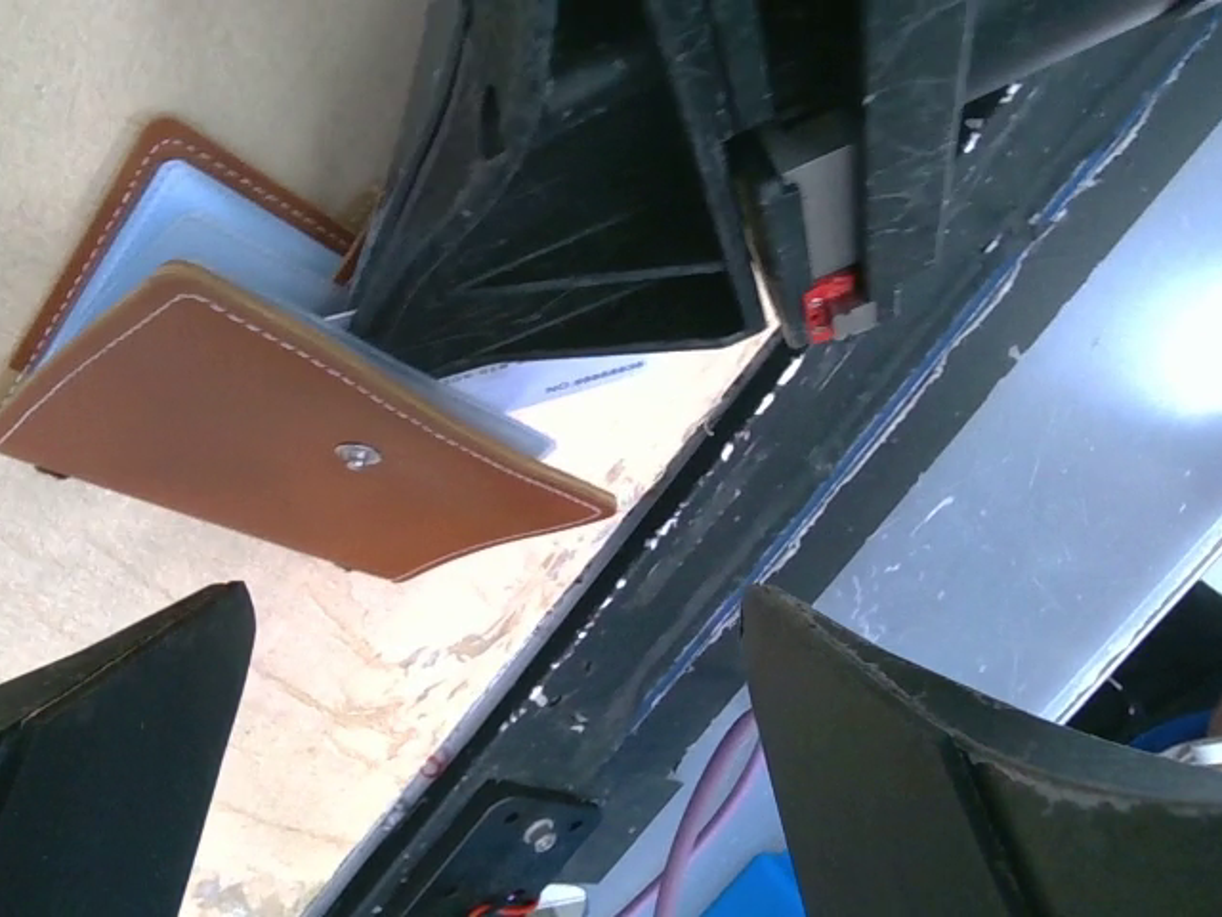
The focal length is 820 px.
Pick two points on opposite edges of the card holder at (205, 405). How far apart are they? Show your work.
True size ≈ 10.7 cm
Edges: (64, 276), (509, 540)
Size in the image = √((509 - 64)² + (540 - 276)²) = 517 px
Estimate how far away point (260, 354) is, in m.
0.133
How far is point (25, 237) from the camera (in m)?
0.151
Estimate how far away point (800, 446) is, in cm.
29.8
